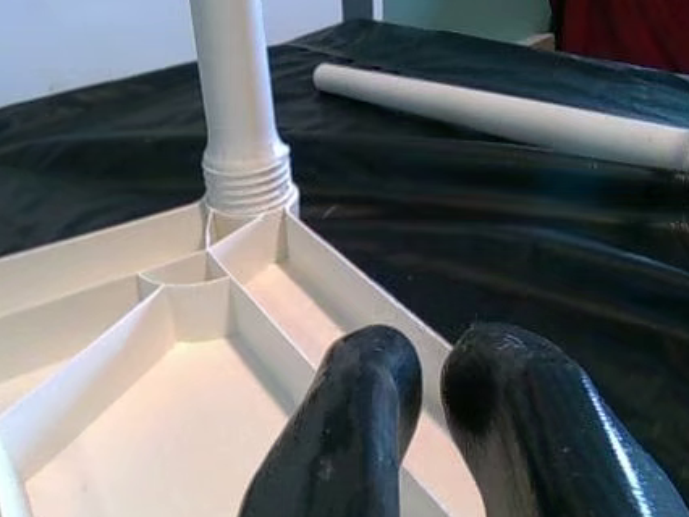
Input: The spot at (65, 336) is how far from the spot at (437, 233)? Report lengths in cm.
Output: Around 21.8 cm
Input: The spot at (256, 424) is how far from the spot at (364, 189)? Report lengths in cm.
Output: Around 23.7 cm
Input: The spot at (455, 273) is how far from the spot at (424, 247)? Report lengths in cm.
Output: Around 3.3 cm
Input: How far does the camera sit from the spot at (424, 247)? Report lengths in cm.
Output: Around 39.7 cm
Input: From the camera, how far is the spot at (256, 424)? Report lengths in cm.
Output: Around 25.9 cm
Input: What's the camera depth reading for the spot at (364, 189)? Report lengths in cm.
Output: Around 46.2 cm
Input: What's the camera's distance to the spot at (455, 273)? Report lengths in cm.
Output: Around 37.1 cm
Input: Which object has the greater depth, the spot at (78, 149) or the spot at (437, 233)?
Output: The spot at (78, 149)
